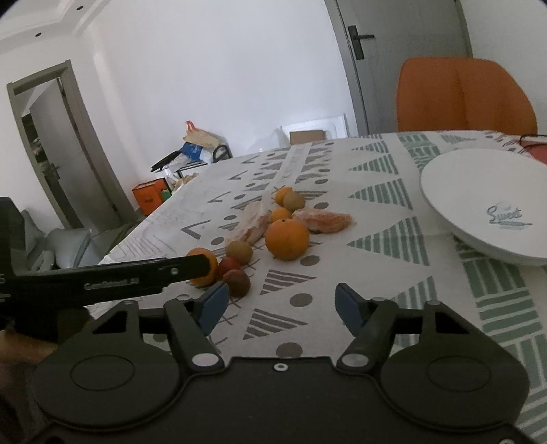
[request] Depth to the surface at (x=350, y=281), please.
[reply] About 8.0 in.
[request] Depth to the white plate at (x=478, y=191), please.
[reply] About 9.0 in.
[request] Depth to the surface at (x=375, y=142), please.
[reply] About 17.3 in.
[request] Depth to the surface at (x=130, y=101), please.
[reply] About 75.3 in.
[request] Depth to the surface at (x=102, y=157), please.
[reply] About 84.2 in.
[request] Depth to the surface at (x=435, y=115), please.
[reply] About 22.3 in.
